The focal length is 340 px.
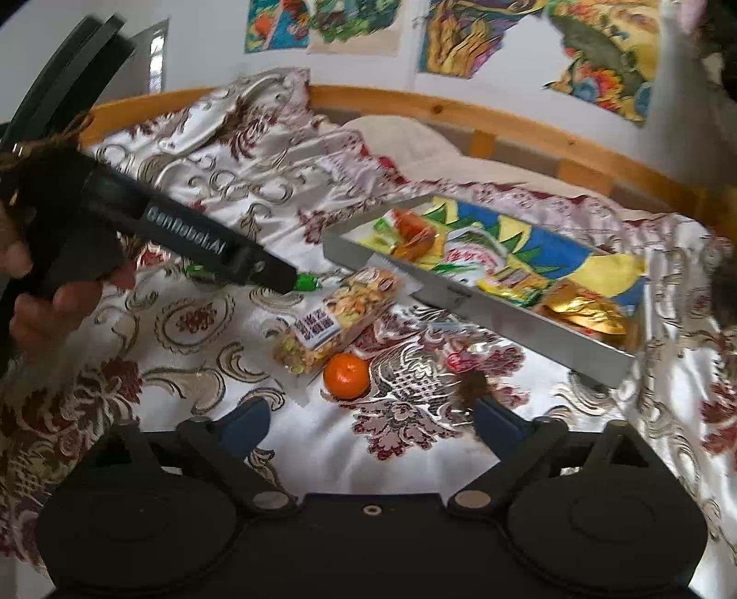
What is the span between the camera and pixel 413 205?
518 millimetres

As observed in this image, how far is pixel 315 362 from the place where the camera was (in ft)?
0.803

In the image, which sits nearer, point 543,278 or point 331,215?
point 543,278

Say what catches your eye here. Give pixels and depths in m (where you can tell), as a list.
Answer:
- grey tray (516, 323): 0.274 m
- wooden bed rail (507, 125): 0.576 m
- green stick snack (307, 282): 0.344 m
- clear-wrapped dark snack (470, 387)
- nut bar packet (341, 314): 0.265 m

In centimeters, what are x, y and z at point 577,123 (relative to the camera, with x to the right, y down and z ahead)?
(43.4, -41.3, 54.5)

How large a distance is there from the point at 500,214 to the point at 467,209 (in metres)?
0.054

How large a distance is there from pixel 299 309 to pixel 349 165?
0.389m

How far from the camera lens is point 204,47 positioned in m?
0.797

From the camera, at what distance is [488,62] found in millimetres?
562

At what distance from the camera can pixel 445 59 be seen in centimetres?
59.5

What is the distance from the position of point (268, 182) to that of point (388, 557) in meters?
0.512

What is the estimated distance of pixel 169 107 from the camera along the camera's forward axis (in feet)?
1.639

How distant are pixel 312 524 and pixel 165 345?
0.250 metres

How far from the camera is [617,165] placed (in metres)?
0.505

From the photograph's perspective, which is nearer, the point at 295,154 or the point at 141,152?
the point at 141,152

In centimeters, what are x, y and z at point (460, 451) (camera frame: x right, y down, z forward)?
(5.8, 8.7, 21.0)

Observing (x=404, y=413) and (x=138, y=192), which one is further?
(x=404, y=413)

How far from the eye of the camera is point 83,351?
0.676 feet
